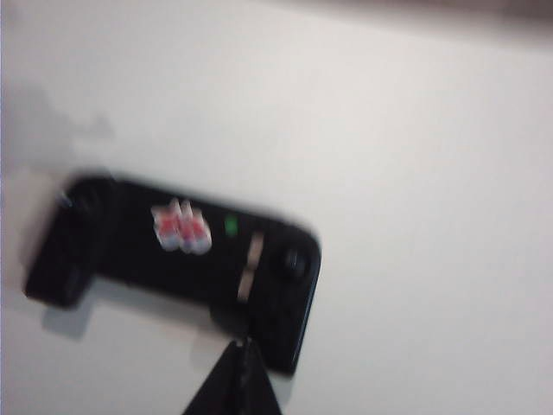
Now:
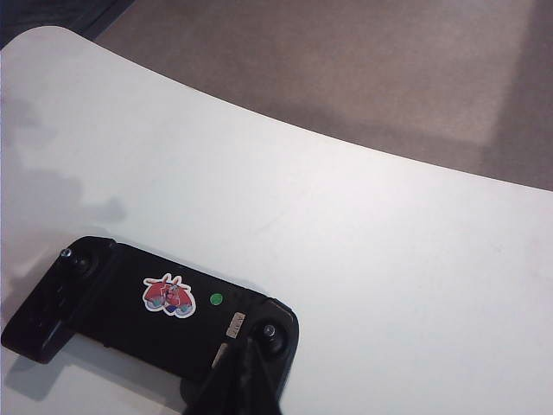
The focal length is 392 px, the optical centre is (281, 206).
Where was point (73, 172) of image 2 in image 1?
[54, 105]
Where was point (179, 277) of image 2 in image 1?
[189, 210]
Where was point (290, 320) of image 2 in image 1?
[311, 244]
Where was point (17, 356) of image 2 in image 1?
[46, 305]
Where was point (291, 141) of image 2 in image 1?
[289, 36]
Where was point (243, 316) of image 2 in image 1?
[262, 243]
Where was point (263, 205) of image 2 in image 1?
[266, 119]
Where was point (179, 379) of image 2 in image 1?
[207, 307]
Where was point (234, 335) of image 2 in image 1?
[255, 263]
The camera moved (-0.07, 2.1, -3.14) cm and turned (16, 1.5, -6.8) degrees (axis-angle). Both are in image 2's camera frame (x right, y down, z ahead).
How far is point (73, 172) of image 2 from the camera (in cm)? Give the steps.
Match in image 1: (54, 105)
Lens distortion: small
Corrected for the turn = (54, 105) rotated by (-16, -1.5, 6.8) degrees = (57, 190)
Parallax in y = 190 - 172 = 18 px
Pixels from centre = 190 - 206 = -16 px
Depth = (focal length * move down - pixels from centre * move ahead) / parallax = (392 * 2.1 - (-16) * (-3.14)) / 18 = (823.2 - 50.24) / 18 = 772.96 / 18 = 42.9 cm
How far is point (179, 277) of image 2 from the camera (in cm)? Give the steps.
Match in image 1: (189, 210)
Lens distortion: small
Corrected for the turn = (189, 210) rotated by (-16, -1.5, 6.8) degrees = (168, 311)
Parallax in y = 311 - 277 = 34 px
Pixels from centre = 311 - 206 = 105 px
Depth = (focal length * move down - pixels from centre * move ahead) / parallax = (392 * 2.1 - 105 * (-3.14)) / 34 = (823.2 - (-329.7)) / 34 = 1152.9 / 34 = 33.9 cm
